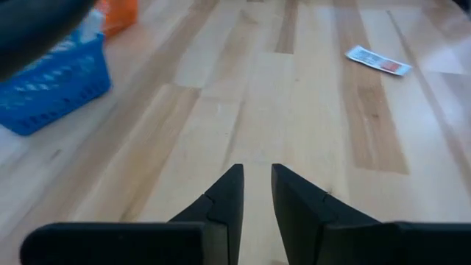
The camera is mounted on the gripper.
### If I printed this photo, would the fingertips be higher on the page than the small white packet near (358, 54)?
No.

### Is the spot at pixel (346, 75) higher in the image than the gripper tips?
Yes.

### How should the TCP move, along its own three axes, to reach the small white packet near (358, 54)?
Shift 13.4 centimeters right, 5.0 centimeters up and 20.3 centimeters forward.

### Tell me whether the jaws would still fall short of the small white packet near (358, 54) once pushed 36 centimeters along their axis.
no

